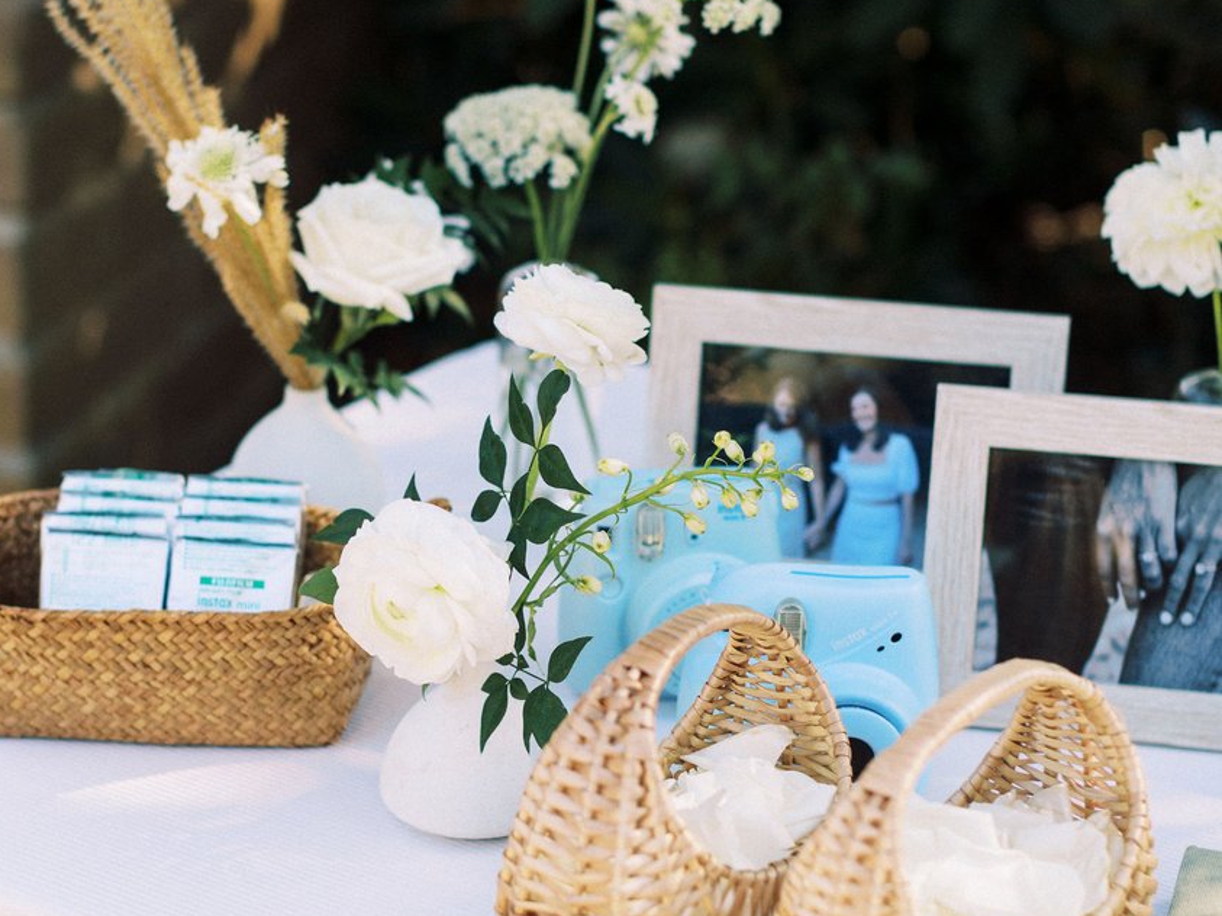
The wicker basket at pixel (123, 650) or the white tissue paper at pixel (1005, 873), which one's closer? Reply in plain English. Of the white tissue paper at pixel (1005, 873) and the wicker basket at pixel (123, 650), the camera is closer to the white tissue paper.
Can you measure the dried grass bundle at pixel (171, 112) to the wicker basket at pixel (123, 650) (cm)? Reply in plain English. From the dried grass bundle at pixel (171, 112) to the wicker basket at pixel (123, 650) it is 29.3 cm.
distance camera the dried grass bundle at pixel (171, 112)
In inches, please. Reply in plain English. The estimated depth of the dried grass bundle at pixel (171, 112) from the camera is 64.5 in.
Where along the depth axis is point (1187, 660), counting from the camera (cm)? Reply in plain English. Point (1187, 660) sits 159.6 cm from the camera.
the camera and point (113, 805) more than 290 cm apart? no
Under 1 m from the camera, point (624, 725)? no
